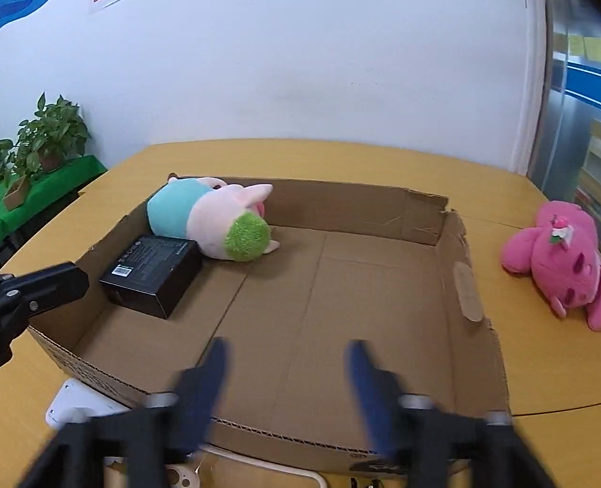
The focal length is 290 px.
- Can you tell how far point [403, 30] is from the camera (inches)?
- It's 24.7 in away.
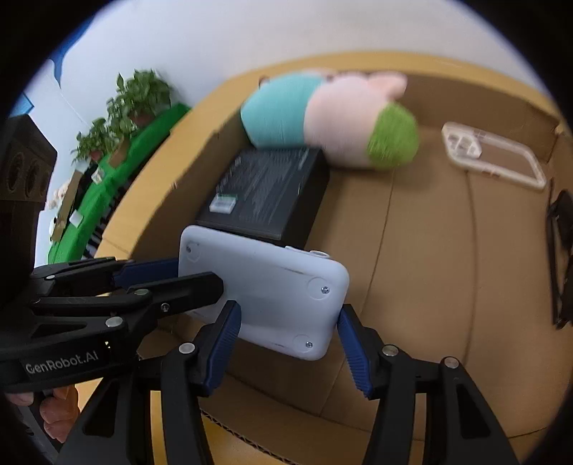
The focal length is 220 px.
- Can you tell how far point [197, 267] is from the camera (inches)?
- It's 4.9 in away.
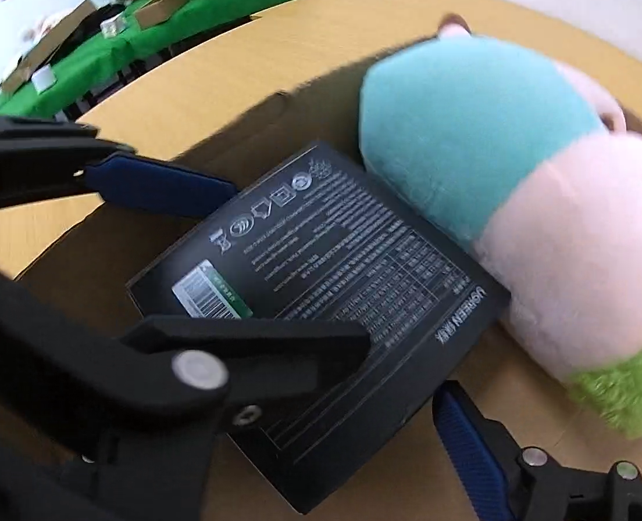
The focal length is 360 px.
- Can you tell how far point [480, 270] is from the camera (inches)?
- It's 5.0 in away.
